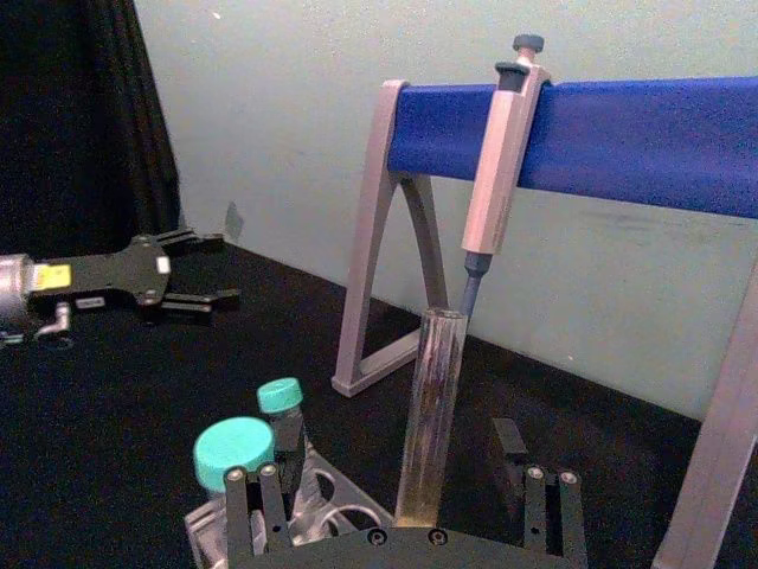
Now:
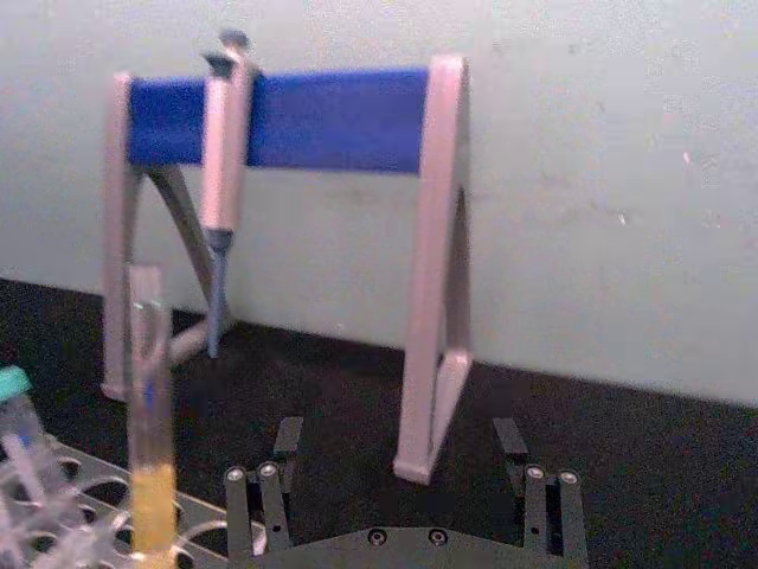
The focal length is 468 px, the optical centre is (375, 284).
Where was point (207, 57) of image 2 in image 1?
[499, 66]
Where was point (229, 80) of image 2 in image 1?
[519, 91]
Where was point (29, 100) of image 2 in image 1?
[296, 99]
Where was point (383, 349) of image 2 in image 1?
[622, 396]
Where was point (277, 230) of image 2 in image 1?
[516, 244]
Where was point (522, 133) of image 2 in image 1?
out of view
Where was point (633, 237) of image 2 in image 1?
out of view
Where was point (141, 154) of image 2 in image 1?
[400, 162]
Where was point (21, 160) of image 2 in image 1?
[282, 152]
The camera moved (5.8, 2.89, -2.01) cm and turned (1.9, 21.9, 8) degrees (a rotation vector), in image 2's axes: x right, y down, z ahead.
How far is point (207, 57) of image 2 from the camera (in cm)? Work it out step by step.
Same point in image 1: (499, 66)
Lens distortion: small
With the camera's turn undone = (499, 66) rotated by (-1.9, -21.9, -8) degrees = (288, 85)
Disparity in x = 288 − 207 = 81 px
Pixels from centre = 288 − 375 = -87 px
Depth = (focal length × move right − pixels from centre × move ahead) / disparity = (468 × 5.8 − (-87) × (-2.01)) / 81 = (2714.4 − 174.87) / 81 = 2539.53 / 81 = 31.4 cm
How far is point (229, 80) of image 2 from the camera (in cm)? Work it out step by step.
Same point in image 1: (519, 91)
Lens distortion: small
With the camera's turn undone = (519, 91) rotated by (-1.9, -21.9, -8) degrees = (310, 110)
Disparity in x = 310 − 229 = 81 px
Pixels from centre = 310 − 375 = -65 px
Depth = (focal length × move right − pixels from centre × move ahead) / disparity = (468 × 5.8 − (-65) × (-2.01)) / 81 = (2714.4 − 130.65) / 81 = 2583.75 / 81 = 31.9 cm
